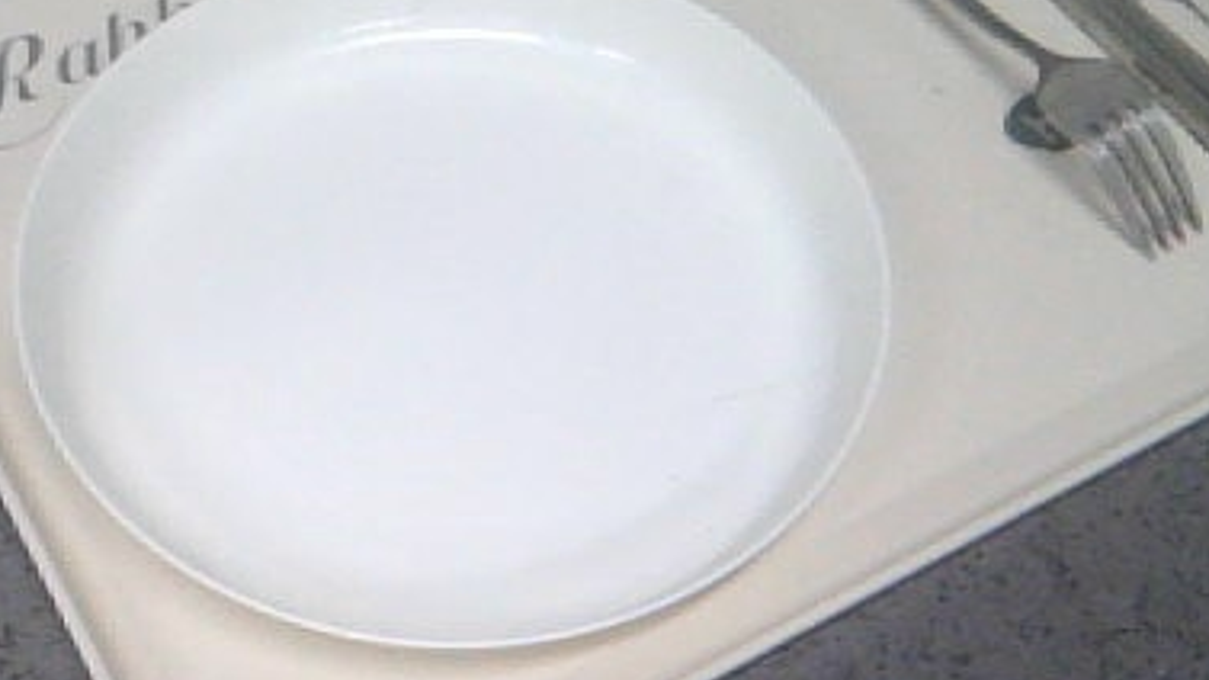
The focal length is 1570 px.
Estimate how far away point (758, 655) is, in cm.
30.8
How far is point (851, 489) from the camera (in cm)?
33.2
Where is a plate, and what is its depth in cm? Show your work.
Location: (450, 306)
Opposite edges: (17, 295), (886, 295)
Size in pixels = 886 − 17 = 869 px
Physical size ≈ 18.4 cm
Depth = focal length × physical size / size in pixels = 1570 × 18.4 / 869 = 33.2 cm
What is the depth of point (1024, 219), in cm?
36.4
